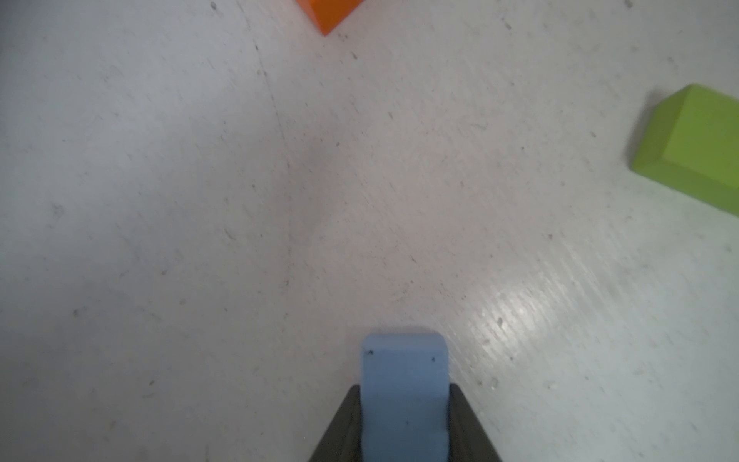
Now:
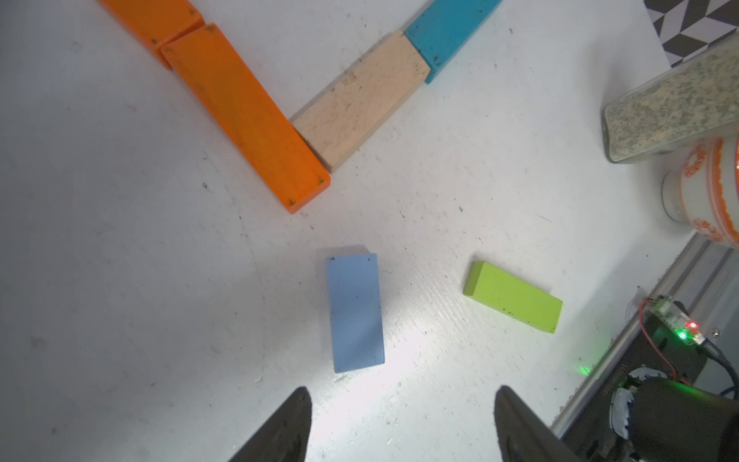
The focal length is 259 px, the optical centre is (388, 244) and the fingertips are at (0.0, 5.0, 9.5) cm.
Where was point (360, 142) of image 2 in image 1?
out of view
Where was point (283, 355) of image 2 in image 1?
[316, 252]
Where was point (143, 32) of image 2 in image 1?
out of view
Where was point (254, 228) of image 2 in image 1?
[275, 62]
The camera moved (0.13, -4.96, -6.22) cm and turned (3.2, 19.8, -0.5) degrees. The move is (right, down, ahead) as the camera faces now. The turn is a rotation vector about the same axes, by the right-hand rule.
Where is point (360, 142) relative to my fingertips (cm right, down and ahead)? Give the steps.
In image 1: out of view, so can't triangulate
Depth ≈ 15.0 cm
Right of the camera ≈ -1.6 cm
Down from the camera ≈ -5.6 cm
Offset = (right, down, depth) − fingertips = (-1.6, -5.6, 15.0) − (0.0, 5.0, 9.5) = (-1.6, -10.6, 5.5) cm
Is that point where the fingertips would close? no
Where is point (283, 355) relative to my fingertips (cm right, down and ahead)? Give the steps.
In image 1: (316, 252)
Lens distortion: small, but non-square pixels can throw off triangulation
Depth ≈ 14.1 cm
Right of the camera ≈ -5.8 cm
Down from the camera ≈ 5.7 cm
Offset = (right, down, depth) − fingertips = (-5.8, 5.7, 14.1) − (0.0, 5.0, 9.5) = (-5.8, 0.7, 4.6) cm
Is that point where the fingertips would close? no
